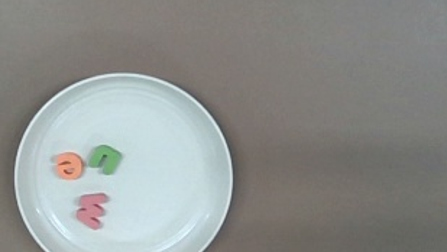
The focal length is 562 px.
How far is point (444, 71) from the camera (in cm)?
51.4
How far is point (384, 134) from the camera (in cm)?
52.6
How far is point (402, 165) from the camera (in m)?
0.53
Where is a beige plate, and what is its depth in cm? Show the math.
Pixel: (165, 242)
Opposite edges: (15, 178), (233, 178)
Span in pixels = 233 - 15 = 218 px
True span ≈ 19.9 cm
Depth = focal length × true span / span in pixels = 562 × 19.9 / 218 = 51.3 cm
